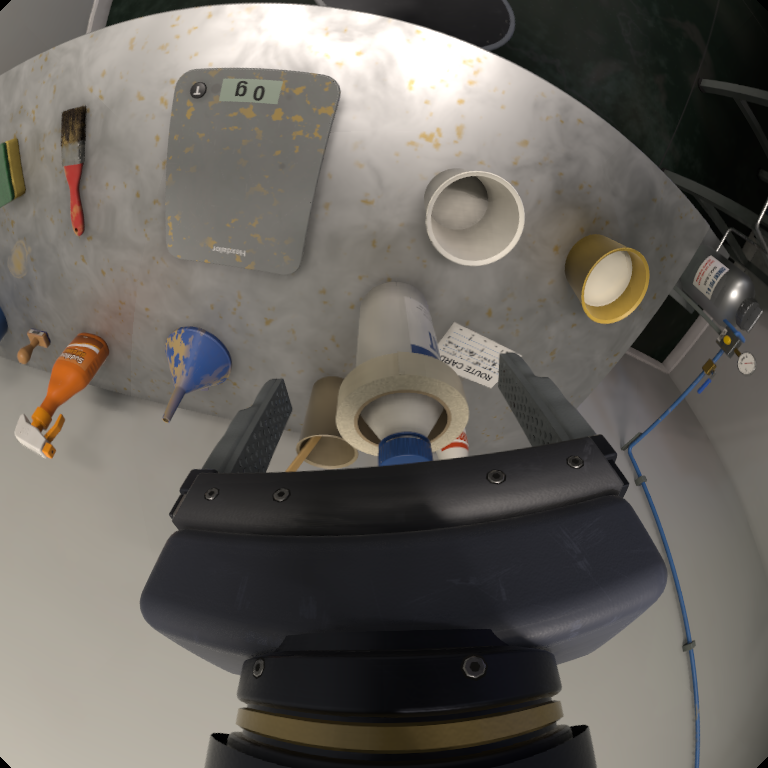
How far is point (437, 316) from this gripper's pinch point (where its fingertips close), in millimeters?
260

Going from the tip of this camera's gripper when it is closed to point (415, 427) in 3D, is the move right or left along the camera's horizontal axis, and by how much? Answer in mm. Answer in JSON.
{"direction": "right", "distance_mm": 20}

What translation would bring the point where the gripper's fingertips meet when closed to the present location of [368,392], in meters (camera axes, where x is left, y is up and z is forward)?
(0.016, -0.007, 0.077)

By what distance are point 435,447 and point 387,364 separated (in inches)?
4.11

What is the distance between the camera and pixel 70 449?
37.8 centimetres

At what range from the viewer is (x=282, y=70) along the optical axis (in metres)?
0.178

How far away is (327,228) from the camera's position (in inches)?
12.43

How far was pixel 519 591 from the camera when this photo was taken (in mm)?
43

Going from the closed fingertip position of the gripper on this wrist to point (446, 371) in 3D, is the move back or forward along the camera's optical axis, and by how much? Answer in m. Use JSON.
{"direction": "forward", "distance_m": 0.084}

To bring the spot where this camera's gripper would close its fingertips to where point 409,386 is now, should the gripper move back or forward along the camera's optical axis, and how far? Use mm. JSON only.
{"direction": "forward", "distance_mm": 73}

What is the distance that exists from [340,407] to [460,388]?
0.316ft

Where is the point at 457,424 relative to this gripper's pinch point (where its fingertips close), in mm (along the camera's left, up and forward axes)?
(-59, -36, 108)

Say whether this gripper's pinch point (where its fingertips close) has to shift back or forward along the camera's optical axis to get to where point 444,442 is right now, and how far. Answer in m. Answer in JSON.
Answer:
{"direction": "forward", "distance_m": 0.127}

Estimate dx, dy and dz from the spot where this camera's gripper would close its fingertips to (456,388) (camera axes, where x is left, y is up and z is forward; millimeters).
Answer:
(-51, -4, 79)

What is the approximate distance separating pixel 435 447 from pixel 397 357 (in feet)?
0.339

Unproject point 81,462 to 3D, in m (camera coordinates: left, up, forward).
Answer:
(0.529, -0.137, 0.375)

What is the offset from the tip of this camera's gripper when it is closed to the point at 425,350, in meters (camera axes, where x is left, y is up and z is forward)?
(-0.032, 0.028, 0.115)

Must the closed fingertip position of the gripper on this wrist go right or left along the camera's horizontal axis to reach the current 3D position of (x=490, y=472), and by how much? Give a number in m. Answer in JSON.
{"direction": "right", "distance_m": 0.020}

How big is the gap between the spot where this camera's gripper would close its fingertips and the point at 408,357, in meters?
0.082

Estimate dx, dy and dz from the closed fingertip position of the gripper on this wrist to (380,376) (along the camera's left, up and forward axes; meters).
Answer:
(0.007, 0.005, 0.069)
